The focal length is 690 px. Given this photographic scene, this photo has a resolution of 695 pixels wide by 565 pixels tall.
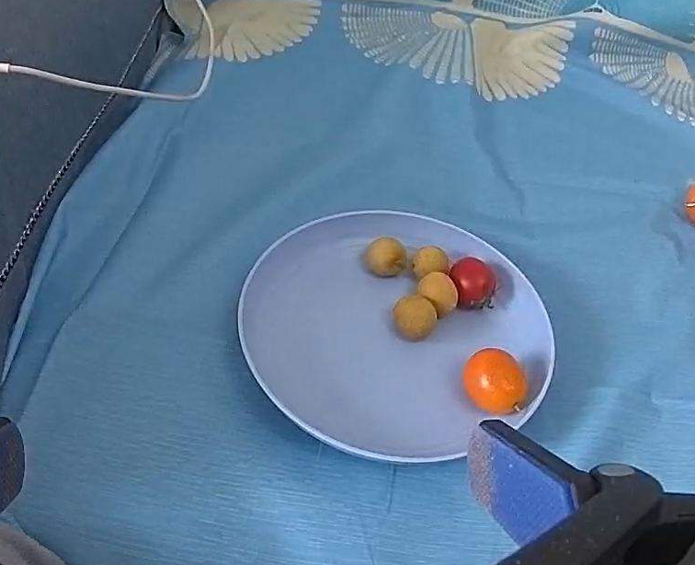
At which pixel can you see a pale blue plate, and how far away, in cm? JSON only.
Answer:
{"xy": [316, 354], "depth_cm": 41.0}

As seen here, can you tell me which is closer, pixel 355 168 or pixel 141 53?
pixel 355 168

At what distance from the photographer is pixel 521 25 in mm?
702

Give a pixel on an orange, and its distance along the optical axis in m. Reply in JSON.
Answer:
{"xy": [495, 379], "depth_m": 0.383}

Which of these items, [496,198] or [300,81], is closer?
[496,198]

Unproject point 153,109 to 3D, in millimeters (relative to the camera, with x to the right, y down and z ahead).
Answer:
(-165, -149, 557)

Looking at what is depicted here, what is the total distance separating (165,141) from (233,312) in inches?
7.45

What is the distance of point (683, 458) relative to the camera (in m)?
0.38

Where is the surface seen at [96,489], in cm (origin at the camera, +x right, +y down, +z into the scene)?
(-13.3, 11.3, 34.0)

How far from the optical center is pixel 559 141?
1.951 ft

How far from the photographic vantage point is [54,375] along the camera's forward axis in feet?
1.25

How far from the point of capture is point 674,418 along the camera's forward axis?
40.3cm

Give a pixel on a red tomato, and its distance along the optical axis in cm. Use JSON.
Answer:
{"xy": [472, 281], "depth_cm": 44.1}

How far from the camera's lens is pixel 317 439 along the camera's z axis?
0.37 m

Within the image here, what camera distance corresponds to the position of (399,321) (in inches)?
16.68

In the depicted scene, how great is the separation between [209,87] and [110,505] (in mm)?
403

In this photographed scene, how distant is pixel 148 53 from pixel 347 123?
0.708ft

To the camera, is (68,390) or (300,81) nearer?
(68,390)

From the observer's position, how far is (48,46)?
16.88 inches

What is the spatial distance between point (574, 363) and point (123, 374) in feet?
0.93
